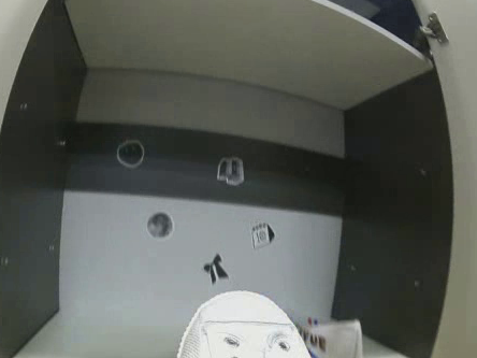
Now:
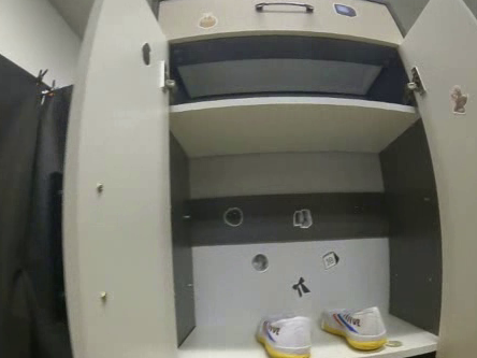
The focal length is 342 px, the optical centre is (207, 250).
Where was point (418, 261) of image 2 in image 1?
[386, 257]
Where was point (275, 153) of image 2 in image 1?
[210, 77]
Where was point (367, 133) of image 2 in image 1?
[348, 76]
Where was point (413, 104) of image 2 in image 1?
[425, 52]
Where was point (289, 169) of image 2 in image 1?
[225, 102]
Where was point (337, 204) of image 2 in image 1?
[281, 161]
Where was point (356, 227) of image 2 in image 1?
[302, 196]
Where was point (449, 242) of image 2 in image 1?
[462, 233]
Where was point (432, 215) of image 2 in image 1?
[430, 192]
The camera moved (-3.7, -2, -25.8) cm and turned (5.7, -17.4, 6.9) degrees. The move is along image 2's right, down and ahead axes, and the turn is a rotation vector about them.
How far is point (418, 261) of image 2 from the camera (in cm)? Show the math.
Match in image 1: (386, 257)
Lens distortion: too large to triangulate
Estimated depth ≈ 60.4 cm
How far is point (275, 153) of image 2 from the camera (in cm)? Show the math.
Match in image 1: (210, 77)
Lens distortion: too large to triangulate
Estimated depth ≈ 77.1 cm
